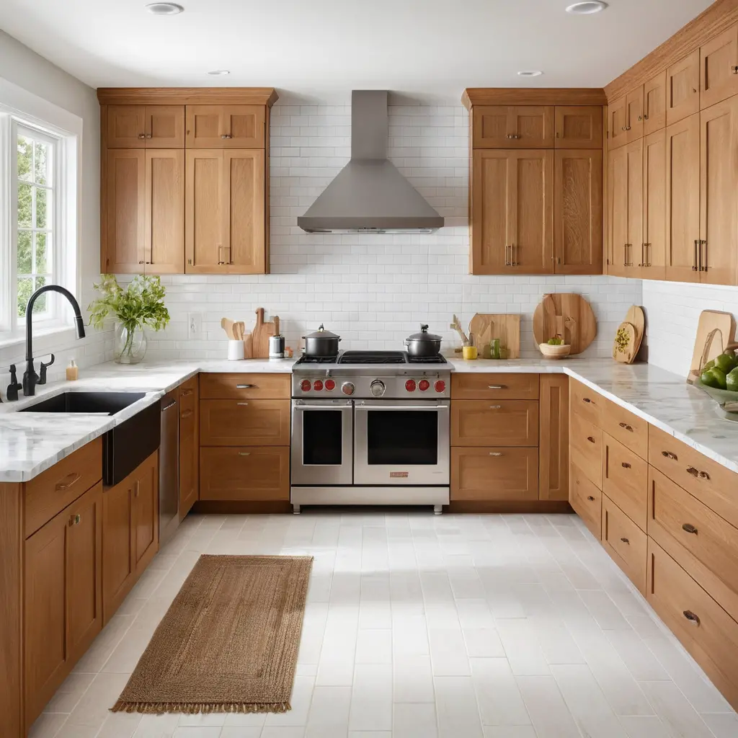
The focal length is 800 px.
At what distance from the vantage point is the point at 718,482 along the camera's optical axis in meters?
2.72

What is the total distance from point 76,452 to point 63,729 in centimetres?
93

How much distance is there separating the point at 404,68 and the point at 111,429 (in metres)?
2.77

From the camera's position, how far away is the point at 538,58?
445cm

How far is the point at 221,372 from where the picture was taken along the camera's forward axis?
5.08 metres

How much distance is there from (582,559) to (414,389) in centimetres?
145

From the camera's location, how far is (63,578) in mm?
2793

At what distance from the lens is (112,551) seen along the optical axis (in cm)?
336

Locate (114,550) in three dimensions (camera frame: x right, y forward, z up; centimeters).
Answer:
(-107, 338, -76)

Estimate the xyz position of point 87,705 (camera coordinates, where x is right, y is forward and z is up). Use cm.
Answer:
(-98, 280, -118)

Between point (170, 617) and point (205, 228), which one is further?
point (205, 228)

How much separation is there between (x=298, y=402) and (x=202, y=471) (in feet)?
2.49

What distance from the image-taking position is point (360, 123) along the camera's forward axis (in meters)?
5.36

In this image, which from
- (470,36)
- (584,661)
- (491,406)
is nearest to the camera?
(584,661)

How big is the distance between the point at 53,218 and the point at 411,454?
2.62 metres

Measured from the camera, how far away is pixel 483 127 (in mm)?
5285

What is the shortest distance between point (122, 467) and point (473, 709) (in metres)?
1.73

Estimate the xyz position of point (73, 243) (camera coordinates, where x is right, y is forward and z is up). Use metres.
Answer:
(-1.81, 4.92, 0.77)

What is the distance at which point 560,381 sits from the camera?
200 inches

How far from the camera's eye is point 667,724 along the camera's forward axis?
2670 millimetres

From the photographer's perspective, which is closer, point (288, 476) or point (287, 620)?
point (287, 620)

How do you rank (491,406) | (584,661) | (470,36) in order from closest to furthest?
(584,661)
(470,36)
(491,406)

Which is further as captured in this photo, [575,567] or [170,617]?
[575,567]
